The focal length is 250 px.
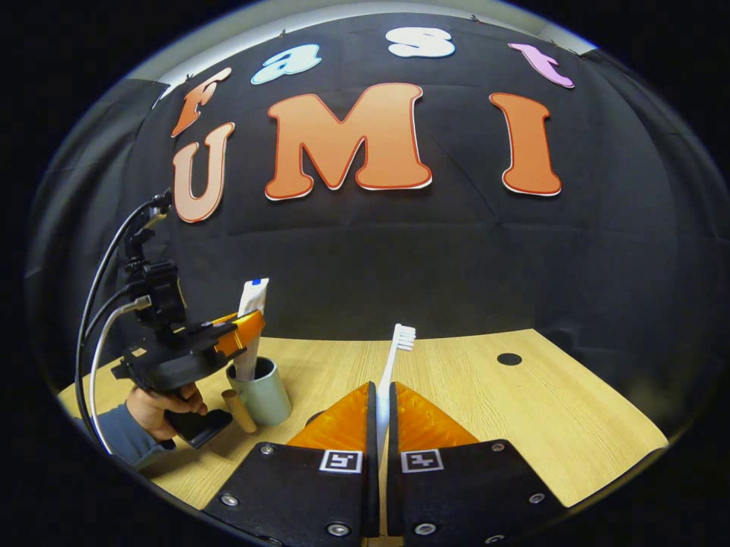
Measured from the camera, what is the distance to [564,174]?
348 millimetres

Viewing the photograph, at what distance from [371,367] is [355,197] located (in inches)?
14.68

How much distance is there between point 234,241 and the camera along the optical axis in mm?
552

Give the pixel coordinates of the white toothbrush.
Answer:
(387,378)

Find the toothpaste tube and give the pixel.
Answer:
(252, 298)

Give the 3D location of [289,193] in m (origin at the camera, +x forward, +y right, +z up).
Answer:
(0.491, -0.167, 0.200)

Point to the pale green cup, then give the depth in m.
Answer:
(266, 395), 0.248 m

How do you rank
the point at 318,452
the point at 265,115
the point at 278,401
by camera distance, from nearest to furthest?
the point at 318,452 < the point at 278,401 < the point at 265,115

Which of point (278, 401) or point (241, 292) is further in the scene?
point (241, 292)

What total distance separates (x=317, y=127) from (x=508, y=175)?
416mm

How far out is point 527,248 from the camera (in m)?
0.424

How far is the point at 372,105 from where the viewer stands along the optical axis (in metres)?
0.399

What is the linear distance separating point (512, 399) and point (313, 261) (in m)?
0.479

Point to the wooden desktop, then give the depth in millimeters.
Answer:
[544,425], 183 millimeters

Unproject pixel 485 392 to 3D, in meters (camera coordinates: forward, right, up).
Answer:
(0.293, 0.179, -0.203)

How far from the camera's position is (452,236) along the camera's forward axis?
0.453 metres

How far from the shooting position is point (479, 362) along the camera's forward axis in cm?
38.5

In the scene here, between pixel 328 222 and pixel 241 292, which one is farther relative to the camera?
pixel 241 292

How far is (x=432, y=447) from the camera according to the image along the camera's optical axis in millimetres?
69

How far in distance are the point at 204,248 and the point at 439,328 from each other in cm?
66.0

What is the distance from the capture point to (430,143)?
0.406 meters
